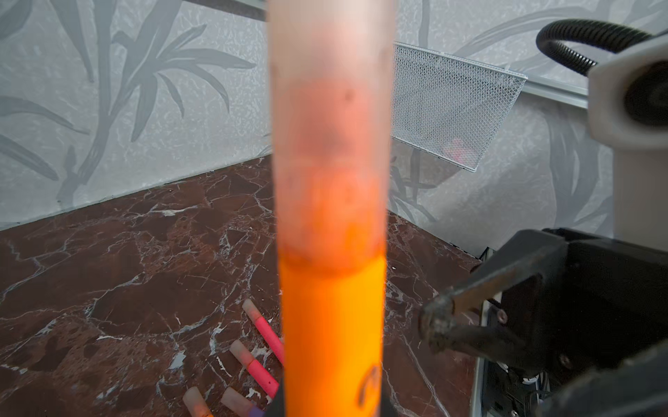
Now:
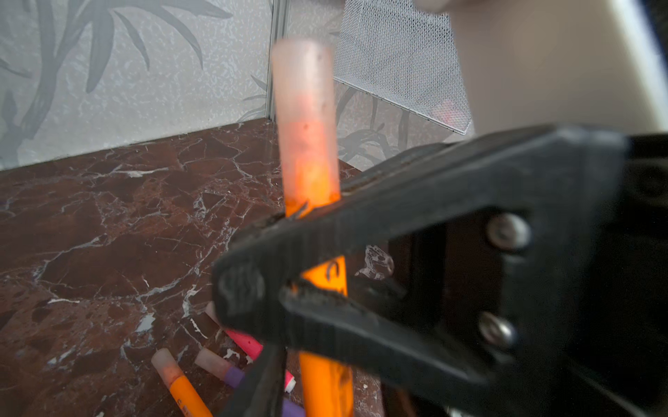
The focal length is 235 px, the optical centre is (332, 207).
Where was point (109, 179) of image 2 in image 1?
[147, 219]
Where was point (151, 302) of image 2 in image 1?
[182, 339]
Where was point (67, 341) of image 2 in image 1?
[112, 376]
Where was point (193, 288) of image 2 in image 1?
[219, 325]
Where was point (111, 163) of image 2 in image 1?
[149, 203]
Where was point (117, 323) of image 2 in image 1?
[153, 360]
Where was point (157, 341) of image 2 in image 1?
[188, 378]
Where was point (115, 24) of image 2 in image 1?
[158, 84]
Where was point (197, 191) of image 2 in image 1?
[222, 228]
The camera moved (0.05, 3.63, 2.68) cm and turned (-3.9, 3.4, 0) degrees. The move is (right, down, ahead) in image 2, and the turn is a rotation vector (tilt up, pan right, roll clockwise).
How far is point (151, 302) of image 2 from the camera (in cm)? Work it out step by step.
In image 1: (182, 339)
Lens distortion: small, but non-square pixels can throw off triangulation
Depth ≈ 28.5 cm
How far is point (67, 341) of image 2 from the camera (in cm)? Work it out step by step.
In image 1: (112, 376)
Lens distortion: small, but non-square pixels can throw off triangulation
Depth ≈ 23.8 cm
